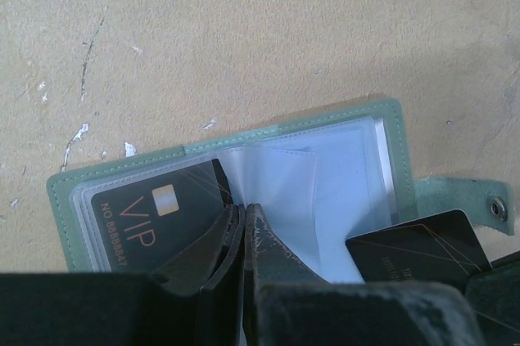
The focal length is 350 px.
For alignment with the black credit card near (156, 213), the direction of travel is left.
